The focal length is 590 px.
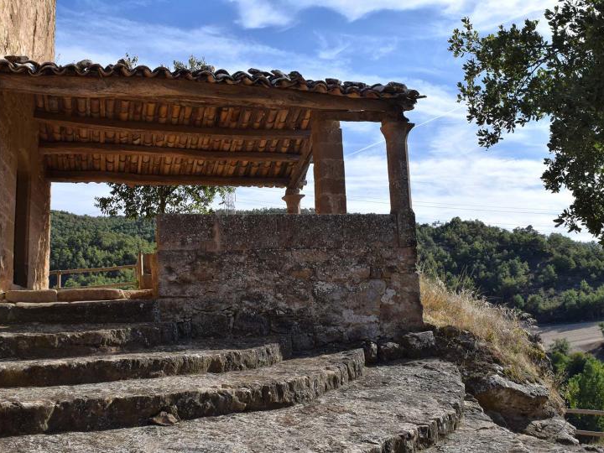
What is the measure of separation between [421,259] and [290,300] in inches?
1033

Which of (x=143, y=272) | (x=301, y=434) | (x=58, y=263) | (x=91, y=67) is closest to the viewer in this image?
(x=301, y=434)

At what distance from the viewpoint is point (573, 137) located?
4.87 m

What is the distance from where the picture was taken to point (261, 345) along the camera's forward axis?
16.2ft

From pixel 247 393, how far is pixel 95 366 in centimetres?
105

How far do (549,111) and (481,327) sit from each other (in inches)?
95.4

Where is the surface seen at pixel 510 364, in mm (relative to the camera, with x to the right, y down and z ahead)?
(2091, 1386, 6012)

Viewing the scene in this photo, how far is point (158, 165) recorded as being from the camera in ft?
30.4

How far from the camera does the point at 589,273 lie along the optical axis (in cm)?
5207

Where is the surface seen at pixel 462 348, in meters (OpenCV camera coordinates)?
(1.61, 1.22, 5.98)

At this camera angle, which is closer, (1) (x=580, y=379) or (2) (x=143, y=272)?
(2) (x=143, y=272)

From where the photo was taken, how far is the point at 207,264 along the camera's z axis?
5630 millimetres

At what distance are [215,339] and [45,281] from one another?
16.1 feet

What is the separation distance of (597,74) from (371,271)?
2680 mm

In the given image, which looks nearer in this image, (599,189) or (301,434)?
(301,434)

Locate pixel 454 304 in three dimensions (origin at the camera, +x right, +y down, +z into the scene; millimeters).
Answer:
(1788, 912, 7020)

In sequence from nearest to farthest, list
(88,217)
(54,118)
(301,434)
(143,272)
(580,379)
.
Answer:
(301,434) < (54,118) < (143,272) < (88,217) < (580,379)

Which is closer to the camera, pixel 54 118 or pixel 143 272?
pixel 54 118

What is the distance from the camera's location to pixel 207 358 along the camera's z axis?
4.29 metres

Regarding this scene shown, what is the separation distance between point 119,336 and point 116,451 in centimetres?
181

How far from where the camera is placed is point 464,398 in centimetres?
524

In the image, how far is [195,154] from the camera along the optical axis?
8454mm

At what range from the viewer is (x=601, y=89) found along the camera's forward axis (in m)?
4.73
